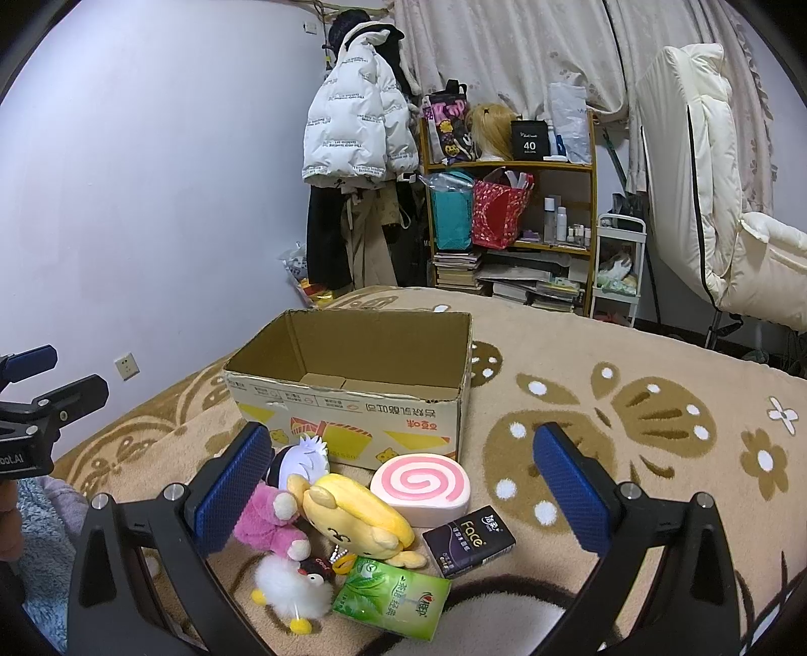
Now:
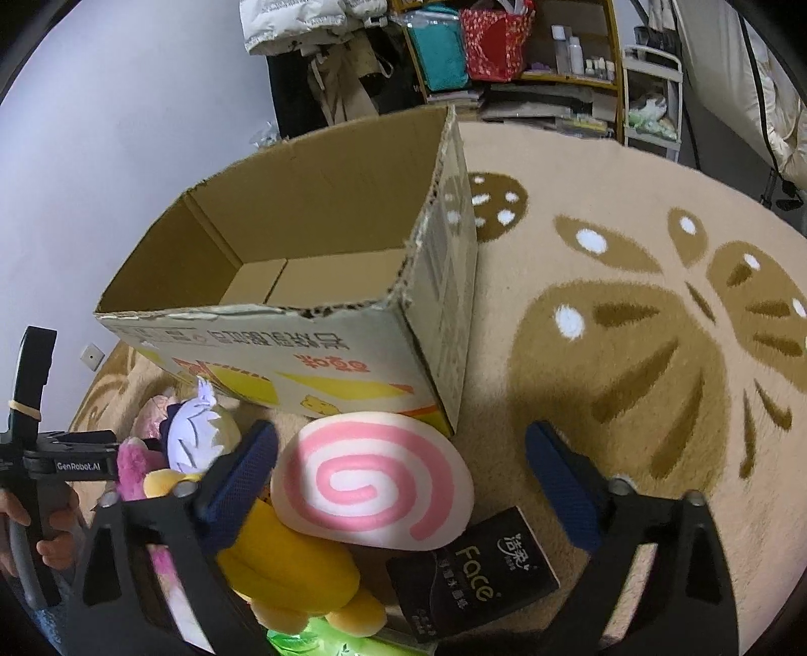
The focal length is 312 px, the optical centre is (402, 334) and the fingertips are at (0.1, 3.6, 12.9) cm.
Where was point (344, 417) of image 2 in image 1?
[412, 454]
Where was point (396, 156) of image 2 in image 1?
[436, 335]
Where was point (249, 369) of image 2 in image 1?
[357, 426]
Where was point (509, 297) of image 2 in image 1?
[485, 418]
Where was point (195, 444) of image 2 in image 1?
[311, 467]
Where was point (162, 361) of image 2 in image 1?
[272, 416]
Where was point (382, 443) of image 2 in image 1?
[432, 464]
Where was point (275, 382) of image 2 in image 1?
[373, 434]
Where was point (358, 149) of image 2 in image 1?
[416, 326]
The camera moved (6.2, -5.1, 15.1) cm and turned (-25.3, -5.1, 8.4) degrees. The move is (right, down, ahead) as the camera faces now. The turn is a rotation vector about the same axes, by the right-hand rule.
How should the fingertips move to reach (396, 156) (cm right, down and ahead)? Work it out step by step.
In image 1: (436, 335)
Lens distortion: large, but it has little effect on this depth
Corrected for the turn = (436, 335) rotated by (25.3, 5.1, -8.4) degrees = (459, 179)
Parallax in x = 459 - 396 = 63 px
Pixels from centre = 459 - 402 = 57 px
Depth = (focal length * move right - pixels from centre * move ahead) / parallax = (312 * 6.2 - 57 * 15.1) / 63 = (1934.4 - 860.7) / 63 = 1073.7 / 63 = 17.0 cm
Right of the camera ≈ -0.4 cm
Down from the camera ≈ -11.0 cm
Offset = (right, down, depth) - fingertips = (-0.4, -11.0, 17.0) - (0.1, 3.6, 12.9) = (-0.5, -14.6, 4.1) cm
Between the fingers? no
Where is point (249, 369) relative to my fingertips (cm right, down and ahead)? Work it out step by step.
In image 1: (357, 426)
Lens distortion: too large to triangulate
Estimated depth ≈ 12.4 cm
Right of the camera ≈ -6.7 cm
Down from the camera ≈ 1.5 cm
Offset = (right, down, depth) - fingertips = (-6.7, 1.5, 12.4) - (0.1, 3.6, 12.9) = (-6.8, -2.1, -0.5) cm
Between the fingers? no
